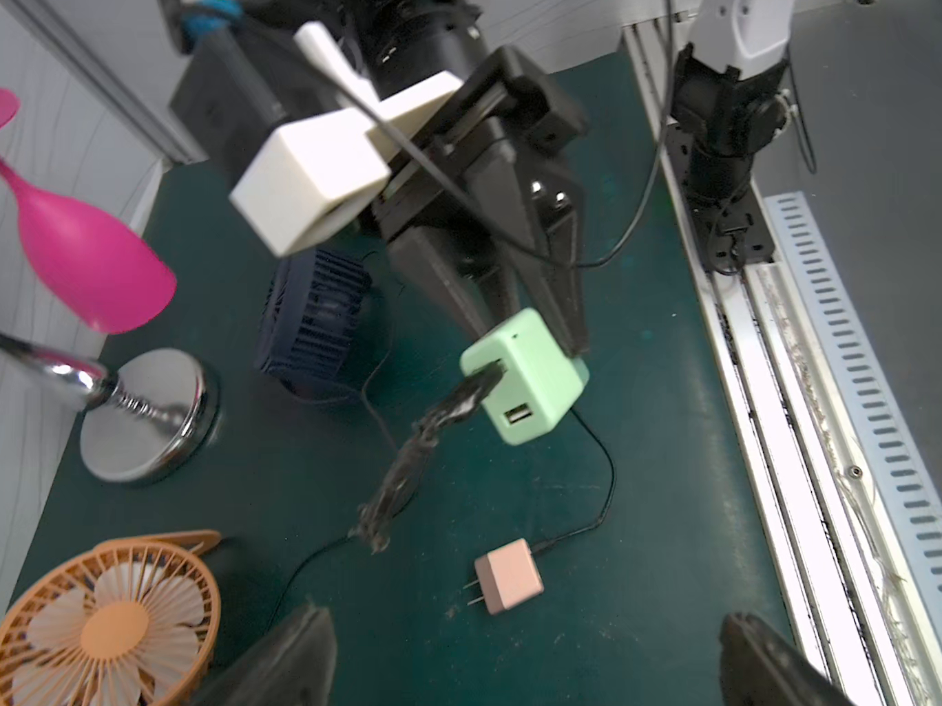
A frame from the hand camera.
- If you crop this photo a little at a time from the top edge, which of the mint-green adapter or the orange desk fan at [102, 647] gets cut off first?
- the mint-green adapter
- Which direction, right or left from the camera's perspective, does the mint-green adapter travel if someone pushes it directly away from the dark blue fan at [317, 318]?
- right
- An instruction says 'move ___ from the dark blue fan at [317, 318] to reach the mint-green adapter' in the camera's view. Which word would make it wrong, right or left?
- left
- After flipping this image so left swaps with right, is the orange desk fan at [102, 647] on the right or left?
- right
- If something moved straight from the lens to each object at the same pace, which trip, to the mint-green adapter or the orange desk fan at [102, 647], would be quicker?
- the mint-green adapter
